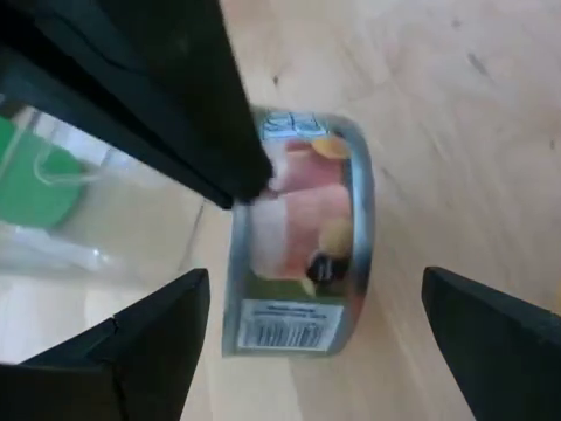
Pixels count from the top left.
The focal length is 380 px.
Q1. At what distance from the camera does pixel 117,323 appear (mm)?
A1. 72

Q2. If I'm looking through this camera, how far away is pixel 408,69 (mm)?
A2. 188

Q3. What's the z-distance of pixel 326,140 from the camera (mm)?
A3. 100

